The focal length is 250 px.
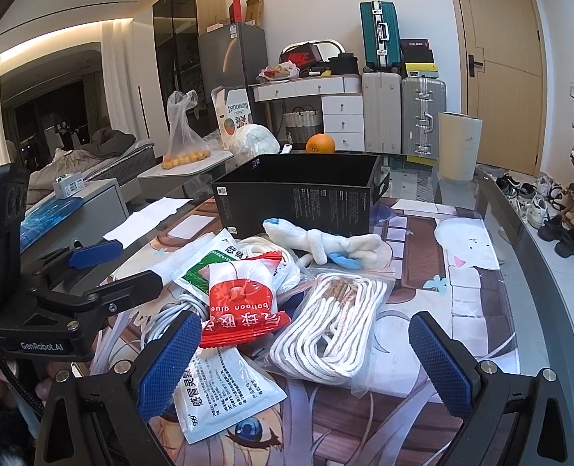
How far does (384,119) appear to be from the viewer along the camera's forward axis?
1696mm

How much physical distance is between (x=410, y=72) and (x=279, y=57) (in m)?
1.325

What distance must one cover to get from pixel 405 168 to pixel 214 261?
1.445ft

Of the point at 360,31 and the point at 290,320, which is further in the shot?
the point at 360,31

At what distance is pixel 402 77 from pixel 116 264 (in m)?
2.074

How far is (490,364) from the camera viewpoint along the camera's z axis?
0.054 metres

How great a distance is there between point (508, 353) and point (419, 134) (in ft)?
6.208

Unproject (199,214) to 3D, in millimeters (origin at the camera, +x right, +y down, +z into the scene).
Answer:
(-142, -31, 393)

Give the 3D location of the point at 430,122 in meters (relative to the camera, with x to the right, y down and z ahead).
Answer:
(1.040, -0.830, 1.510)

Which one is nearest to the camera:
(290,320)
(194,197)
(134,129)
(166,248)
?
(290,320)

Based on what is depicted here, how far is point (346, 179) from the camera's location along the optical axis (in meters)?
0.329

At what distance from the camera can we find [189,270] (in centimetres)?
20.1

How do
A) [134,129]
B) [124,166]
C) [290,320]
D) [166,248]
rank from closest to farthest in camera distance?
[290,320] < [166,248] < [124,166] < [134,129]

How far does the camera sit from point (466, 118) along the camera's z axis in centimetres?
30.6

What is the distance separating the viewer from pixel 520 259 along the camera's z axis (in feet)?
0.635

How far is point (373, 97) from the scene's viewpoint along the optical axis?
164.7cm

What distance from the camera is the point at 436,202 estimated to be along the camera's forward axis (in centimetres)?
32.8

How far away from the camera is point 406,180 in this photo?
419mm

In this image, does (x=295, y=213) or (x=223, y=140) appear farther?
(x=223, y=140)

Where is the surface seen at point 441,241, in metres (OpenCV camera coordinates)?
(0.173, 0.009, 0.245)

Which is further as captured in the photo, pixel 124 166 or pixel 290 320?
pixel 124 166

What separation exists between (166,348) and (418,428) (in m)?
0.140

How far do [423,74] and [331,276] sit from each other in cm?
201.3
